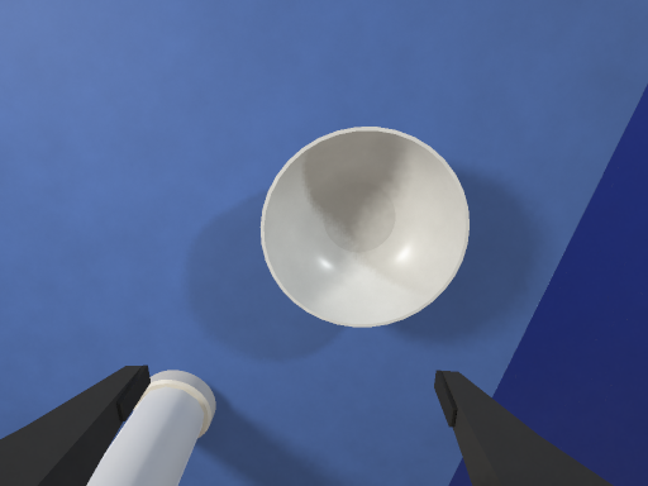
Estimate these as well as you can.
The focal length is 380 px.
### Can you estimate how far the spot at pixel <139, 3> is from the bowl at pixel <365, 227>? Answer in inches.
11.0

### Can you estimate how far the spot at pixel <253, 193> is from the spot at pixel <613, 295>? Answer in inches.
44.7

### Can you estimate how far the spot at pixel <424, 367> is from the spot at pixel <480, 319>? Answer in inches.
3.3

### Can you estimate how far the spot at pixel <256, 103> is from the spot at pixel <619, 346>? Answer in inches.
50.3

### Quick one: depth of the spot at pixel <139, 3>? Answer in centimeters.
32.4

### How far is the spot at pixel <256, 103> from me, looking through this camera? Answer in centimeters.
34.7

